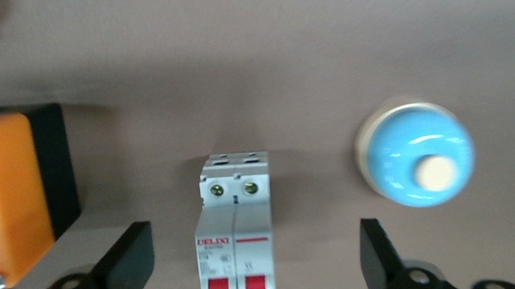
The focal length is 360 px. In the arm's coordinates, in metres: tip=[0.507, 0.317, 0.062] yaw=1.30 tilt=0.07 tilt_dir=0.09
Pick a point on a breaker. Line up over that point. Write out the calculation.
Breaker: at (233, 232)
Spot straight below the gripper: (256, 220)
Offset right in the picture ≈ -0.011 m
Offset up in the picture ≈ -0.003 m
Picture right, in the arm's axes = (cos(yaw), sin(yaw)) = (cos(1.30), sin(1.30)) = (0.267, 0.964)
Picture up, in the arm's axes = (-sin(yaw), cos(yaw)) = (-0.964, 0.267)
Move = offset right × picture right + offset up × picture up = -0.011 × (0.267, 0.964) + (-0.003) × (-0.964, 0.267) = (0.000, -0.011) m
Target = tip + move = (0.507, 0.317) + (0.000, -0.011) = (0.507, 0.306) m
Distance to move = √(0.000² + (-0.011)²) = 0.011 m
Already lined up (within 0.02 m)? 0.011 < 0.02, so yes
